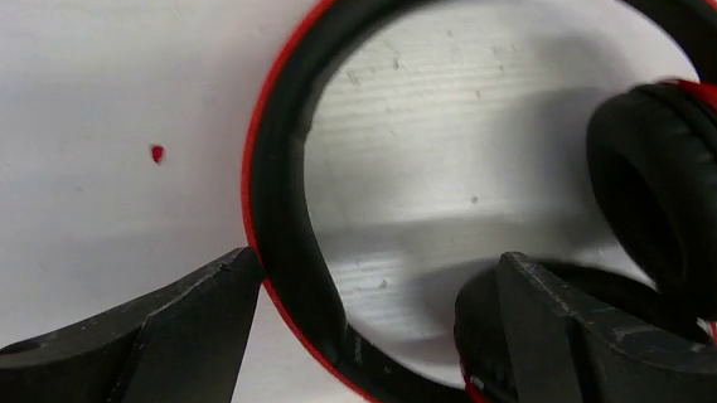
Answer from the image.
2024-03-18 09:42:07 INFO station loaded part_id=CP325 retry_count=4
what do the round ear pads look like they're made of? soft black padding, maybe faux leather
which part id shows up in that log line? the part id in the log line is CP325.
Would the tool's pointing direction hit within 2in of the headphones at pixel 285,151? Yes
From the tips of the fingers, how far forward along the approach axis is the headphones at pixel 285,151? Around 1.4in forward.
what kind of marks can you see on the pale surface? it has scattered small dark specks and scuffs on it.
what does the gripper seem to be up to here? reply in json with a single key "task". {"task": "reaching for or picking up the headphones"}
